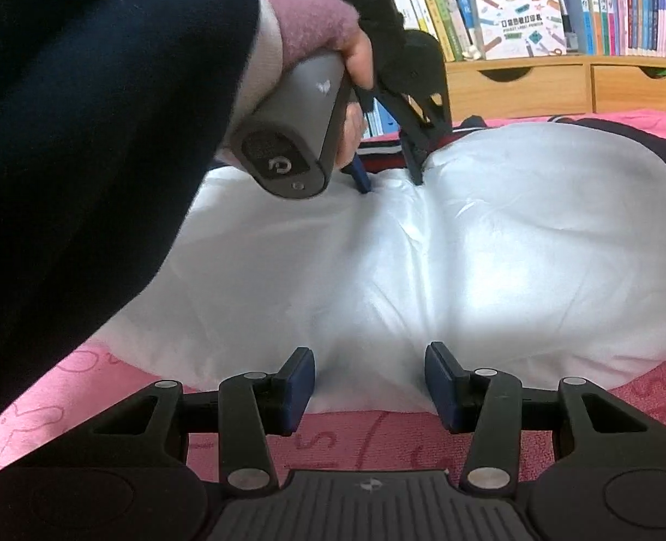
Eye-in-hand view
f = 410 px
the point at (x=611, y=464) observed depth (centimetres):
5.1
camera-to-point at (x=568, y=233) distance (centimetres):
16.9
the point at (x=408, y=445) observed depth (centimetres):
13.6
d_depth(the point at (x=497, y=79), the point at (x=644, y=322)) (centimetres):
31.2
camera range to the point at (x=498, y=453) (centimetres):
6.1
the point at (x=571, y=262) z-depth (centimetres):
15.8
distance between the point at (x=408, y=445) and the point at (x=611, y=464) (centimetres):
9.2
